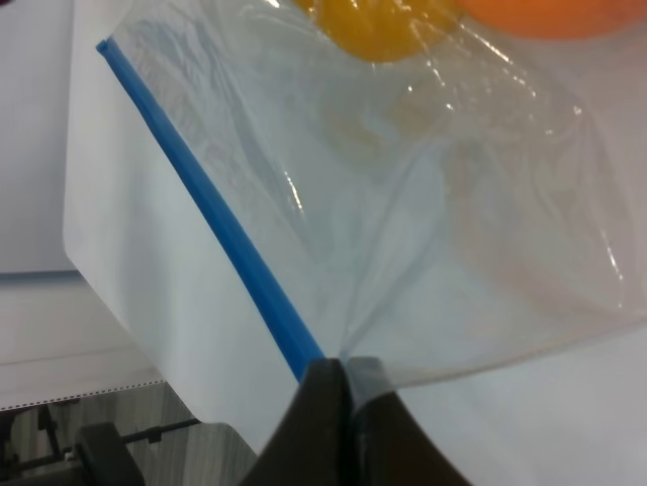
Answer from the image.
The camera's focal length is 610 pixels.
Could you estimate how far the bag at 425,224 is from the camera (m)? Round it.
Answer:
Estimated at 0.26m.
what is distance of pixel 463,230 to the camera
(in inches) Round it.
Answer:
Roughly 10in from the viewpoint.
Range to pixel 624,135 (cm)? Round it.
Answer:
20cm, roughly.
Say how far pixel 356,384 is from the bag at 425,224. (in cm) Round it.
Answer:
approx 16cm
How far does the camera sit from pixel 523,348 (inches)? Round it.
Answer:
9in, roughly.
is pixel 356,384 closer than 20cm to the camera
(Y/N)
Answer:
Y.
